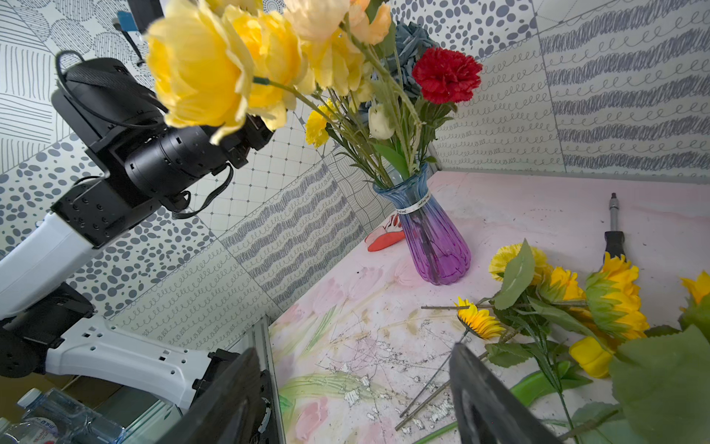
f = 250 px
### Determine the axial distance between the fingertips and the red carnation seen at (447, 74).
23.3cm

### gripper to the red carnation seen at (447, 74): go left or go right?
Right

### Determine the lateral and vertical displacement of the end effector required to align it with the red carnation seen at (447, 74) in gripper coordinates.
9.8cm to the right, 9.6cm up

